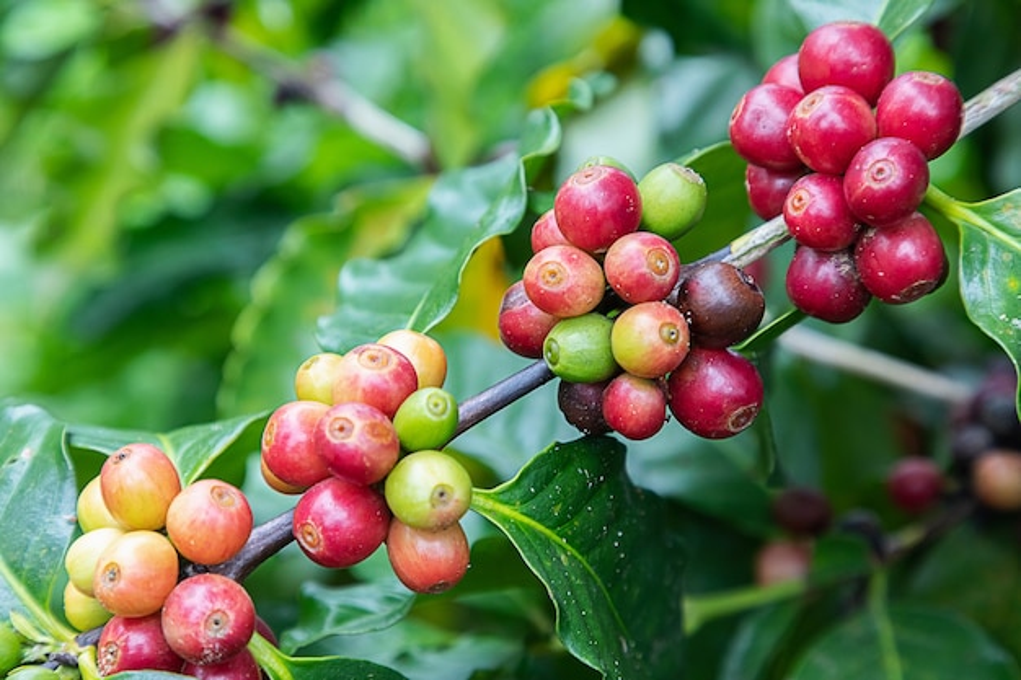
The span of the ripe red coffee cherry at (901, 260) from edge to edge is 1.4 centimeters.
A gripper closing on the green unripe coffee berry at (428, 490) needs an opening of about 1.3 centimeters.
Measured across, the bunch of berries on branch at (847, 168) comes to 3.4 centimeters.
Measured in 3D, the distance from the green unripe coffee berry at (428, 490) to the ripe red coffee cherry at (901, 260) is 8.1 centimeters.
